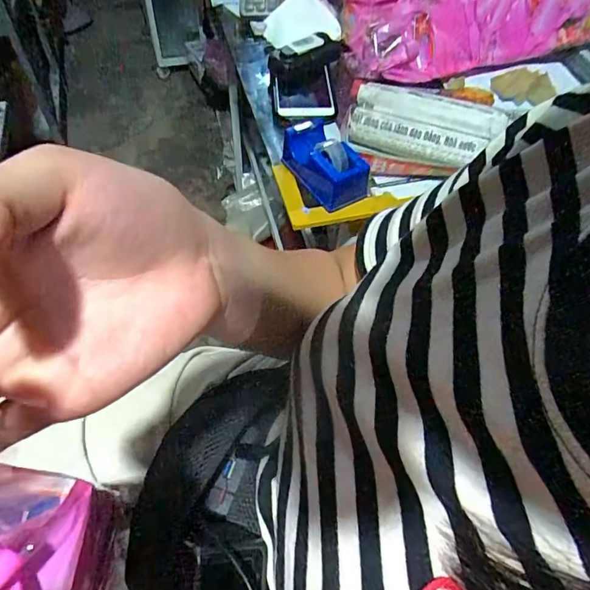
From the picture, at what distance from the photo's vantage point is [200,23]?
75.05 inches

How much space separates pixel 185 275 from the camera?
0.176 metres

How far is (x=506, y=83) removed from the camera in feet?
2.045

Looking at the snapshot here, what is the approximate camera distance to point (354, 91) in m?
0.559

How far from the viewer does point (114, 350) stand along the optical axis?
163mm

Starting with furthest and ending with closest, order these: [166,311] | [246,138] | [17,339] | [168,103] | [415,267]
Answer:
[168,103]
[246,138]
[415,267]
[166,311]
[17,339]

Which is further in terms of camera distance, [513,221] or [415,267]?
[415,267]

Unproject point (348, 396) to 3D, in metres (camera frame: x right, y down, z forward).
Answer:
(0.026, 0.049, 0.221)

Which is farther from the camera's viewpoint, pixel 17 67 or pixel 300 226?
pixel 17 67

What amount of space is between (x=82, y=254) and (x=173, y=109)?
2.170 metres

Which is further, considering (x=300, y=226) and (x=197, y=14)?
(x=197, y=14)

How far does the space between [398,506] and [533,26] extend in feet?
2.395

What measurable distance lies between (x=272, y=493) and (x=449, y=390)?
0.530 ft

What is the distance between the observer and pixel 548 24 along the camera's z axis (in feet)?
2.182

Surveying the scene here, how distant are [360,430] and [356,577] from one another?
2.24 inches

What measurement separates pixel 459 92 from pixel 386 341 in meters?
0.542

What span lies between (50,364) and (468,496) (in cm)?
15.0

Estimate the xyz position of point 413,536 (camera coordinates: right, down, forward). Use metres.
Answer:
(0.045, 0.092, 0.175)

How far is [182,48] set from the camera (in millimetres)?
2160

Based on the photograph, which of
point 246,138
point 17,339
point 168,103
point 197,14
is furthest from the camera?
point 168,103

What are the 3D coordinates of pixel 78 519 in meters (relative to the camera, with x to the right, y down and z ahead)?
(-0.063, 0.066, 0.135)

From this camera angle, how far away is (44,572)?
0.126 metres

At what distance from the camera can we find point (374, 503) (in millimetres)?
190
